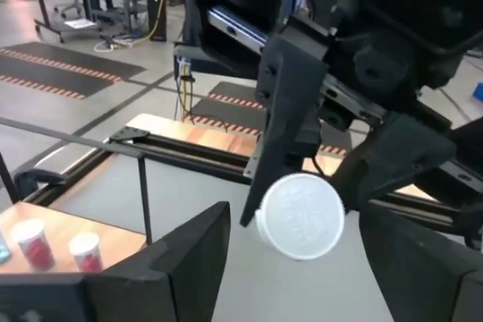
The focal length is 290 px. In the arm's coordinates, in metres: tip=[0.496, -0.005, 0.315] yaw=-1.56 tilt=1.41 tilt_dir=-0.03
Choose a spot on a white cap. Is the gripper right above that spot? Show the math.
White cap: pixel (300, 215)
Where the gripper would land: below the picture
Error right in the picture ≈ -0.002 m
Error up in the picture ≈ -0.013 m, ignoring height (the point only appears above the landing spot because of the viewpoint)
Picture right, in the arm's axes = (cos(yaw), sin(yaw)) = (cos(-1.56), sin(-1.56)) = (0.011, -1.000)
Picture up, in the arm's axes = (-sin(yaw), cos(yaw)) = (1.000, 0.011)
Move = error right × picture right + error up × picture up = -0.002 × (0.011, -1.000) + (-0.013) × (1.000, 0.011) = (-0.013, 0.002) m
New position = tip + move = (0.496, -0.005) + (-0.013, 0.002) = (0.483, -0.003) m
Length of the move = √((-0.013)² + 0.002²) = 0.013 m
Lined up (within 0.02 m)? 0.013 < 0.02, so yes
